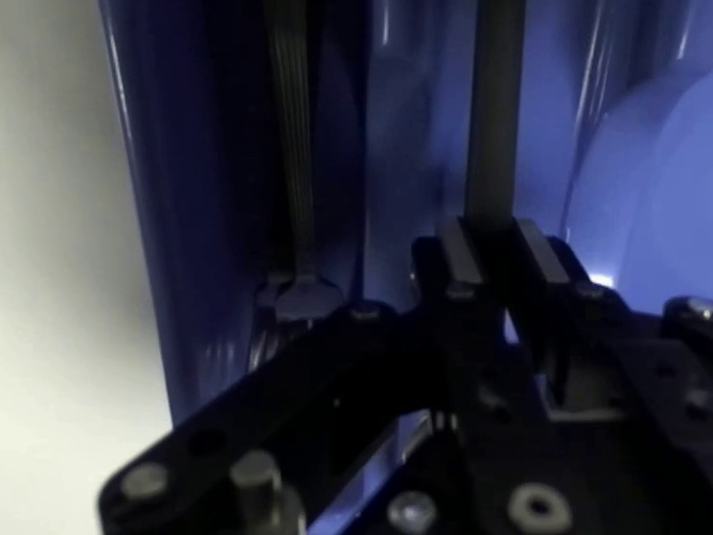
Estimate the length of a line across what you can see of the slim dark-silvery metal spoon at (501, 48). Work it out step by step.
Actual span ≈ 1.1 cm
Opposite edges: (474, 47), (522, 50)
Apparent span = √((522 − 474)² + (50 − 47)²) = 48 px
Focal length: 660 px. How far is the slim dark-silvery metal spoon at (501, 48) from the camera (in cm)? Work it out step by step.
Distance from the camera = focal length × actual span / apparent span = 660 × 1.1 / 48 = 15.1 cm
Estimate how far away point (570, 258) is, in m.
0.145
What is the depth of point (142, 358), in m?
0.284
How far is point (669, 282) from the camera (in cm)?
23.7
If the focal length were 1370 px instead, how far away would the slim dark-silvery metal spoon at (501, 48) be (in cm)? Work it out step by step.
Distance from the camera = focal length × actual span / apparent span = 1370 × 1.1 / 48 = 31.4 cm
